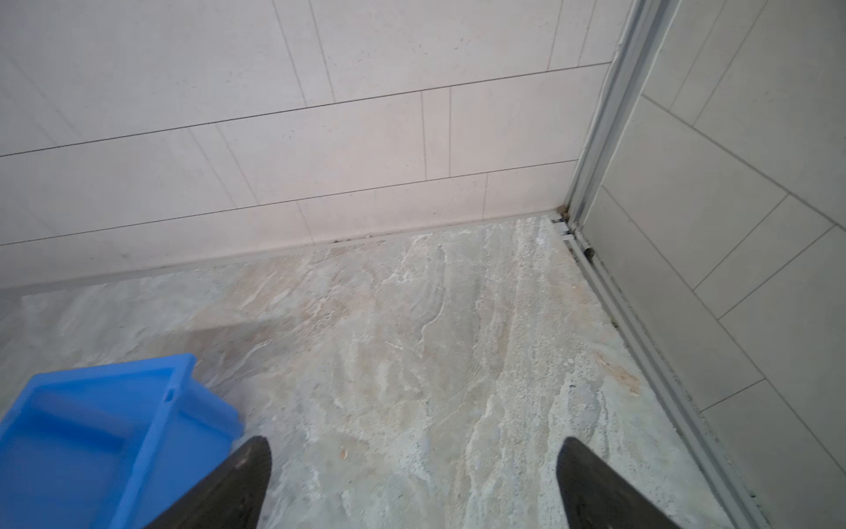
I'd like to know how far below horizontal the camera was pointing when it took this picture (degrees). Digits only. 47
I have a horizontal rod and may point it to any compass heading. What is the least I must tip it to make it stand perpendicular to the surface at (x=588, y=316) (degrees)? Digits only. 90
